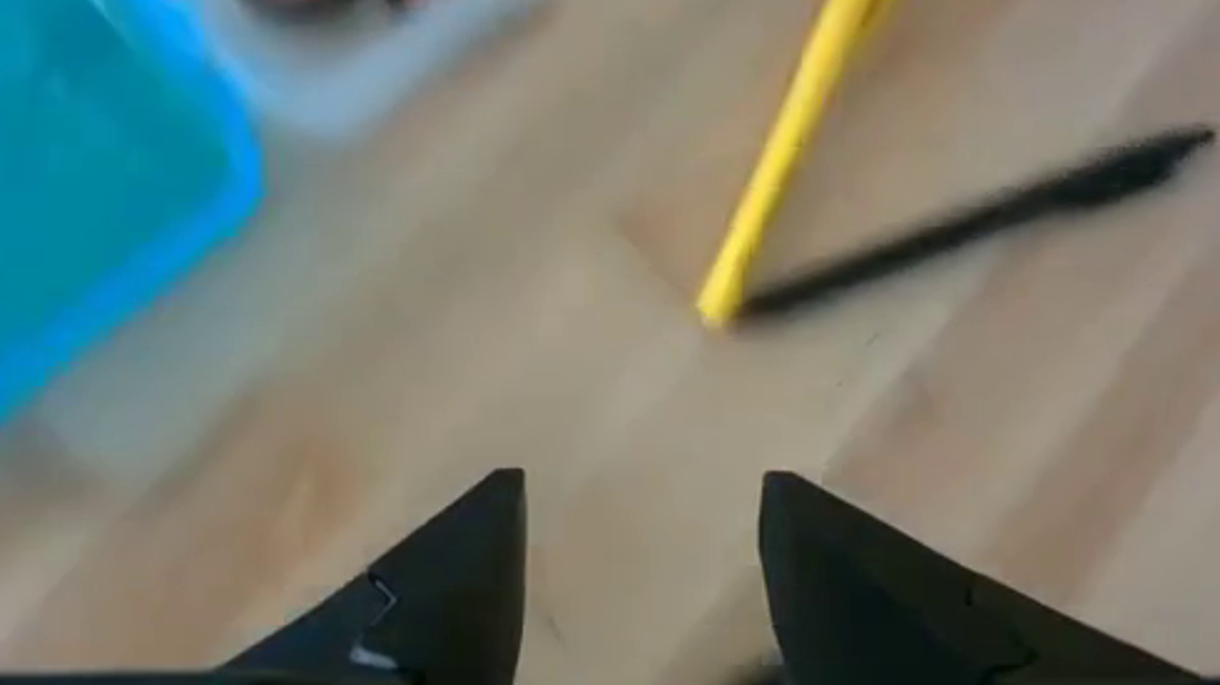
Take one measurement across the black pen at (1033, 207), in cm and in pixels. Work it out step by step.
Actual size ≈ 14.6 cm
Edge pixels: (737, 318), (1213, 140)
Apparent size = √((1213 − 737)² + (318 − 140)²) = 508 px
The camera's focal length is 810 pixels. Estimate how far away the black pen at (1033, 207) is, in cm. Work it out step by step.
Distance from the camera = focal length × actual size ÷ apparent size = 810 × 14.6 ÷ 508 = 23.3 cm
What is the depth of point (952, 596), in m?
0.069
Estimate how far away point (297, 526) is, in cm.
21.4
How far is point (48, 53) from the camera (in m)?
0.222
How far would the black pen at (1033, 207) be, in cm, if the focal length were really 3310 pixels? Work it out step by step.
Distance from the camera = focal length × actual size ÷ apparent size = 3310 × 14.6 ÷ 508 = 95.1 cm
